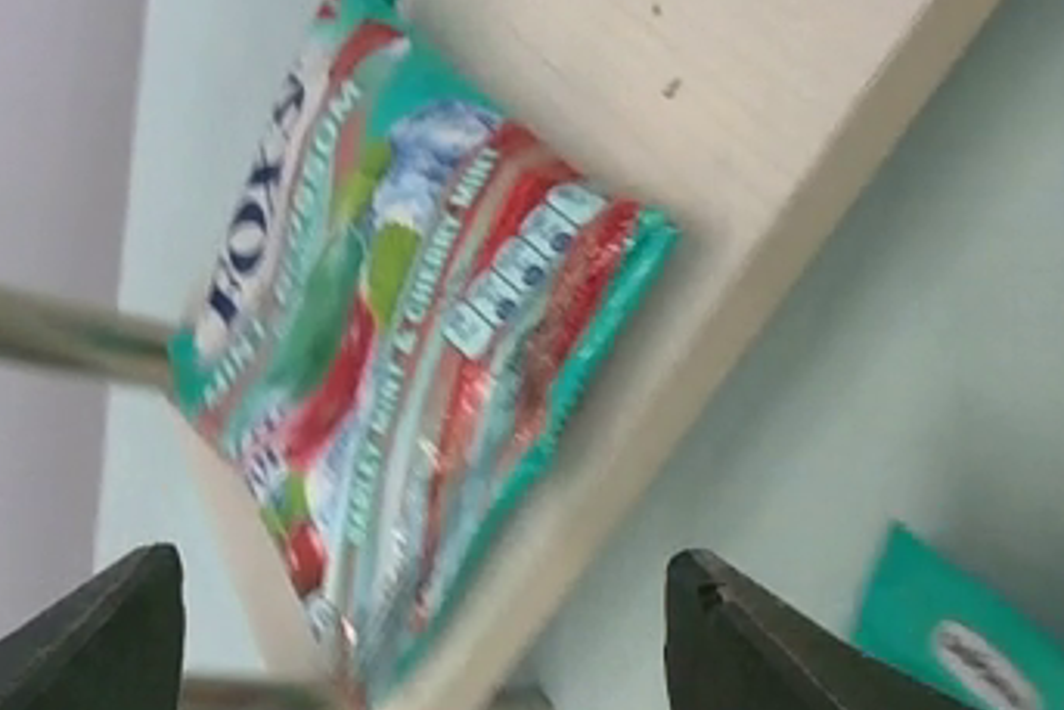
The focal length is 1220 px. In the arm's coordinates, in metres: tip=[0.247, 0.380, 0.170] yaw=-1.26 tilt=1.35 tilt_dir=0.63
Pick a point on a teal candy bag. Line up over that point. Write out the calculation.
Teal candy bag: pixel (935, 621)
Where the gripper would land: (980, 646)
Gap right in the image ~ -0.009 m
Gap up in the image ~ 0.005 m
Image right, in the arm's axes = (cos(yaw), sin(yaw)) = (cos(-1.26), sin(-1.26)) = (0.306, -0.952)
Image up, in the arm's axes = (-sin(yaw), cos(yaw)) = (0.952, 0.306)
Move = gap right * image right + gap up * image up = -0.009 * (0.306, -0.952) + 0.005 * (0.952, 0.306) = (0.002, 0.010) m
New position = tip + move = (0.247, 0.380) + (0.002, 0.010) = (0.249, 0.390) m
Distance to move = sqrt(0.002**2 + 0.010**2) = 0.010 m
Already lined up (within 0.02 m)? 0.010 < 0.02, so yes
